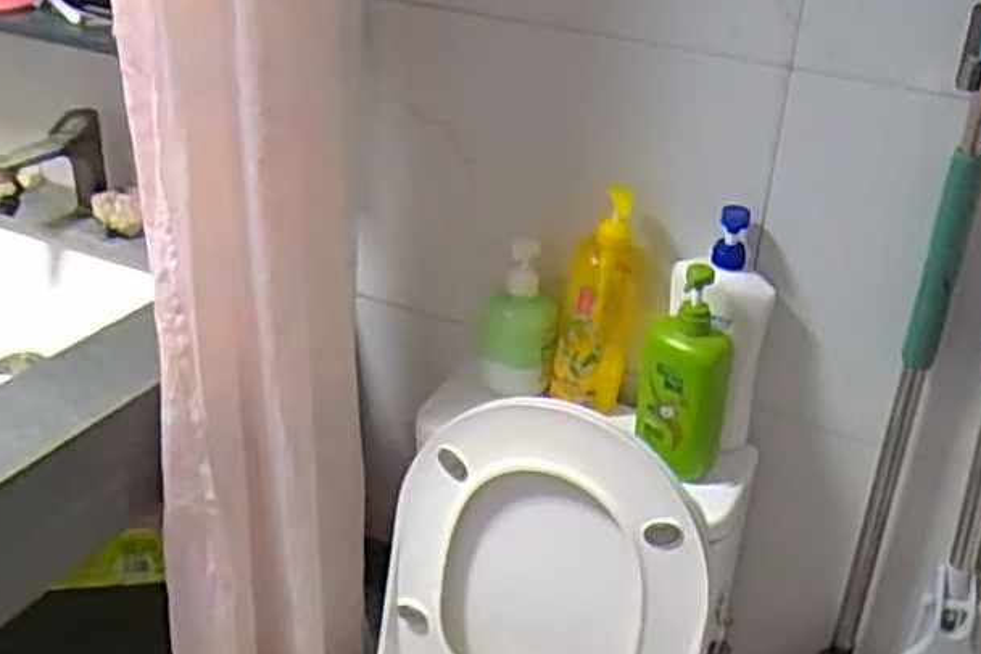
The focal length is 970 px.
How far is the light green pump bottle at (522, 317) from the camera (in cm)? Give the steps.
Edge pixels: (534, 241), (502, 397)
Actual size ~ 18.4 cm
Apparent size = sqrt((534 - 502)**2 + (397 - 241)**2) = 159 px
Distance = focal length * actual size / apparent size = 970 * 18.4 / 159 = 112.3 cm
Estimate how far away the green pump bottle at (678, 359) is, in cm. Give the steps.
Edge pixels: (707, 262), (676, 476)
Actual size ~ 22.6 cm
Apparent size = sqrt((707 - 676)**2 + (476 - 262)**2) = 216 px
Distance = focal length * actual size / apparent size = 970 * 22.6 / 216 = 101.5 cm
